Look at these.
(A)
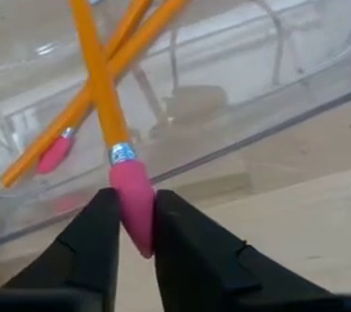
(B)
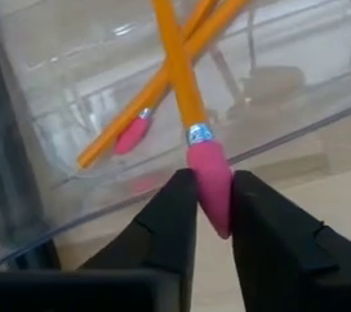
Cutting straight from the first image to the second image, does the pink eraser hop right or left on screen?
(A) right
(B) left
(A) right
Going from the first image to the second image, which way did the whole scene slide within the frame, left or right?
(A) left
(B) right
(B) right
